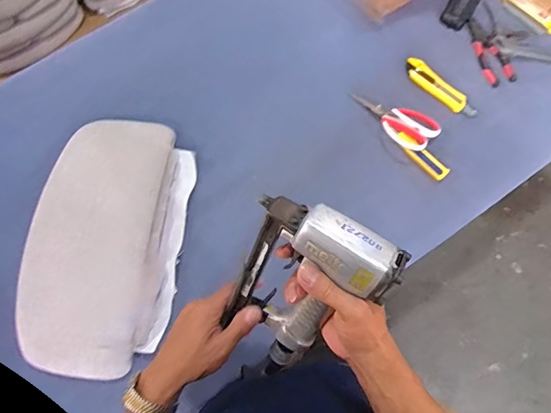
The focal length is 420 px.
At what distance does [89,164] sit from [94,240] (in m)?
0.142

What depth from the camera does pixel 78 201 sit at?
0.719 metres

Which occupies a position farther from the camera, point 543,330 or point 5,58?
point 5,58

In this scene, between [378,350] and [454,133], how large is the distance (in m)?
0.550

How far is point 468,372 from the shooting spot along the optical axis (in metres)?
1.370

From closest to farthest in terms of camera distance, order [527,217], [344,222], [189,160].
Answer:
[344,222] → [189,160] → [527,217]

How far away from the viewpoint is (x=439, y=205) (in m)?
0.769

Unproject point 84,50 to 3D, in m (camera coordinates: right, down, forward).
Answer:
(-0.419, -0.341, 0.909)

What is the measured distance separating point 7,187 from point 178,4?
529mm

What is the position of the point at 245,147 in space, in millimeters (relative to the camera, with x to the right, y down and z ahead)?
(-60, -117, 826)

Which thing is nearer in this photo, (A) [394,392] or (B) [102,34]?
(A) [394,392]

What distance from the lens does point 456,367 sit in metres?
1.380

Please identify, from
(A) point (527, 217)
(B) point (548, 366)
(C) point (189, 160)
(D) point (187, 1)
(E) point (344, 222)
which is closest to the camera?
(E) point (344, 222)

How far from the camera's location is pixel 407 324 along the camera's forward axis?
1.476 meters

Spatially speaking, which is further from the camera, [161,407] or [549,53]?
[549,53]

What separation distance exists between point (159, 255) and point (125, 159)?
7.42 inches

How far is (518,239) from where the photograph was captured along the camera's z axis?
1.498 m

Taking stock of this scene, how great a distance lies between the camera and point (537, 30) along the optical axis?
2.829ft

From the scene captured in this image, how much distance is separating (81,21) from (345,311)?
1.823 metres

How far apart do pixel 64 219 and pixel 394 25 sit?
2.405ft

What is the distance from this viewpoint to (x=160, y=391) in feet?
1.414

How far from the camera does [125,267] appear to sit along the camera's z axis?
683mm

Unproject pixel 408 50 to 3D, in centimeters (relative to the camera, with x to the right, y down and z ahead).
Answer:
(26.4, -31.1, 83.6)
